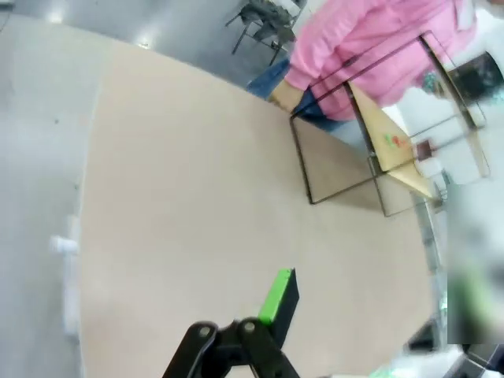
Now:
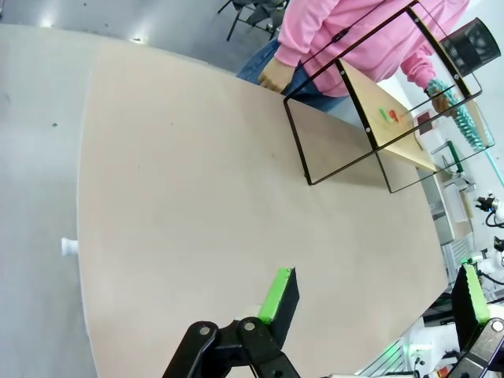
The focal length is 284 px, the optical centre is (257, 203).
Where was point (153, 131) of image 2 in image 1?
[165, 137]
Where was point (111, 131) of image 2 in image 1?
[124, 132]
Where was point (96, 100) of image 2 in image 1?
[110, 99]
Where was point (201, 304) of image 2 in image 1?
[202, 315]
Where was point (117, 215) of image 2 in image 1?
[125, 219]
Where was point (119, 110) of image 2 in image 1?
[132, 112]
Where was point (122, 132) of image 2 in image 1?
[134, 135]
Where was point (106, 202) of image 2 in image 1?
[115, 205]
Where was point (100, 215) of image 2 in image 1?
[108, 217]
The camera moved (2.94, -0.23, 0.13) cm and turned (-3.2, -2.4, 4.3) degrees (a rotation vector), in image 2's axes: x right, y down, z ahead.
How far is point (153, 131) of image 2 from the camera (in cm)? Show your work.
Match in image 1: (165, 137)
Lens distortion: too large to triangulate
Depth by eye ≈ 42.3 cm
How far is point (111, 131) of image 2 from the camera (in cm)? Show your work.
Match in image 1: (124, 132)
Lens distortion: too large to triangulate
Depth by eye ≈ 36.3 cm
